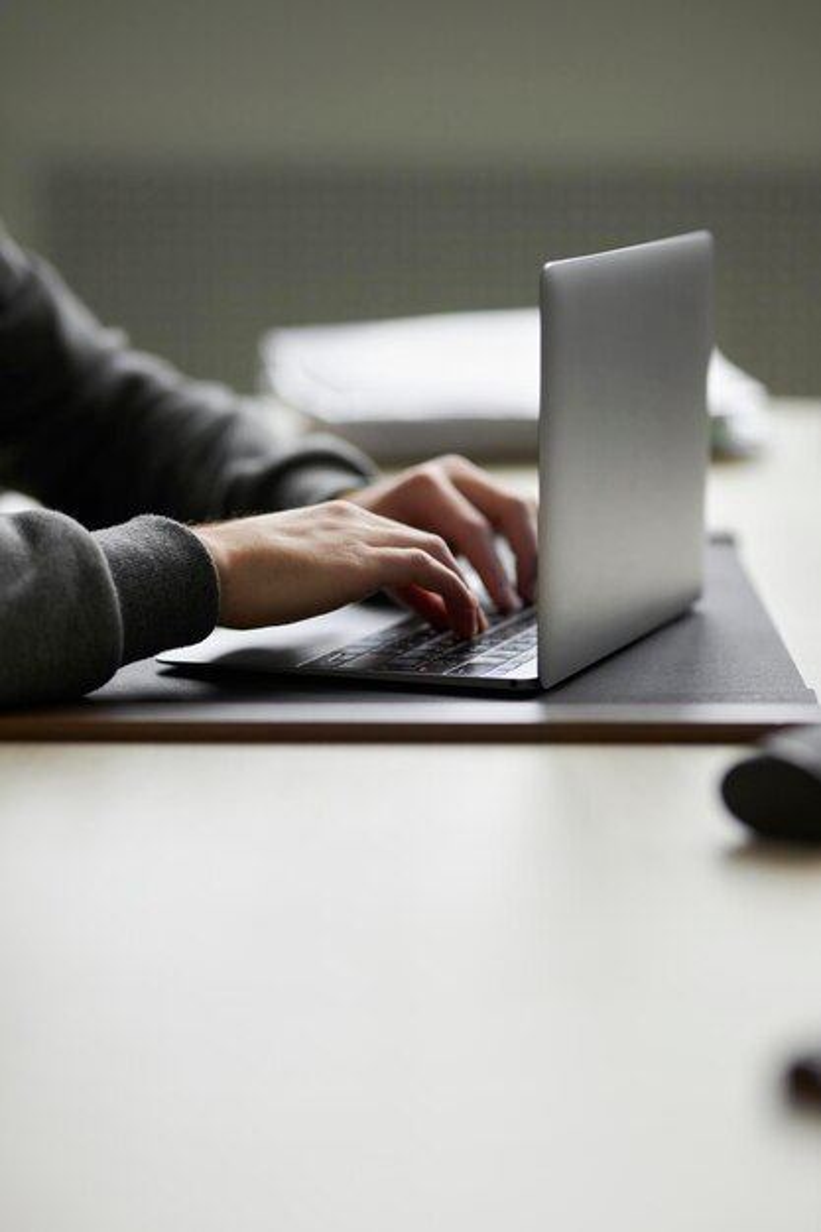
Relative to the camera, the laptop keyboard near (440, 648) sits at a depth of 1.42 m.
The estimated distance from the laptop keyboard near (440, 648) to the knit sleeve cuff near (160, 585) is 0.16 m.
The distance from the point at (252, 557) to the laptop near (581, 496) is 0.18 m.
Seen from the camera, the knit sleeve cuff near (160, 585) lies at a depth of 1.36 m.
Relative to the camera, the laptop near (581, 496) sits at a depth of 1.36 m.
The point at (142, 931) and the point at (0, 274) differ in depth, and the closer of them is the point at (142, 931).
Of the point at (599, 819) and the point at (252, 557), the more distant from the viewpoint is the point at (252, 557).
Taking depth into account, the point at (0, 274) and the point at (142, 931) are 1.05 m apart.
